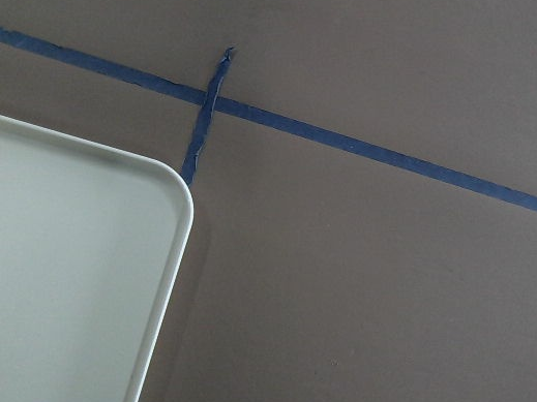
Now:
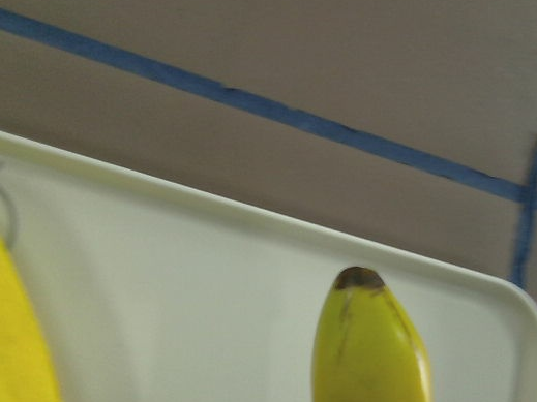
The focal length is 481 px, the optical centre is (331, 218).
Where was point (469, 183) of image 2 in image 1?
[156, 88]
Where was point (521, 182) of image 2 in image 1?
[203, 88]
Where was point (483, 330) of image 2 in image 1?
[157, 201]
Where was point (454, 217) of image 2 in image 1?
[141, 115]
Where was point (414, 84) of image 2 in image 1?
[113, 9]
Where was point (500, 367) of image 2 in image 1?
[170, 229]
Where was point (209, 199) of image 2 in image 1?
out of view
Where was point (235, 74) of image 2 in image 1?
out of view
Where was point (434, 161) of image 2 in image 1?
[126, 71]
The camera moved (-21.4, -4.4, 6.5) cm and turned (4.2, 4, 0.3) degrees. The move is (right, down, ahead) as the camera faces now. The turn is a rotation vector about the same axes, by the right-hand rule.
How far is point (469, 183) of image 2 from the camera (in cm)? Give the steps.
Match in image 1: (156, 88)
Lens distortion: small
Without the rotation = (156, 88) rotated by (-4.2, -4, -0.3) degrees = (120, 123)
Shift in x = 120 - 469 = -349 px
Pixels from centre = 120 - 331 = -211 px
Depth = (focal length * move right - pixels from centre * move ahead) / shift = (481 * (-21.4) - (-211) * 6.5) / (-349) = (-10293.4 - (-1371.5)) / (-349) = -8921.9 / (-349) = 25.6 cm
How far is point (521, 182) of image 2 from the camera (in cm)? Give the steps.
Match in image 1: (203, 88)
Lens distortion: small
Without the rotation = (203, 88) rotated by (-4.2, -4, -0.3) degrees = (168, 124)
Shift in x = 168 - 521 = -353 px
Pixels from centre = 168 - 331 = -163 px
Depth = (focal length * move right - pixels from centre * move ahead) / shift = (481 * (-21.4) - (-163) * 6.5) / (-353) = (-10293.4 - (-1059.5)) / (-353) = -9233.9 / (-353) = 26.2 cm
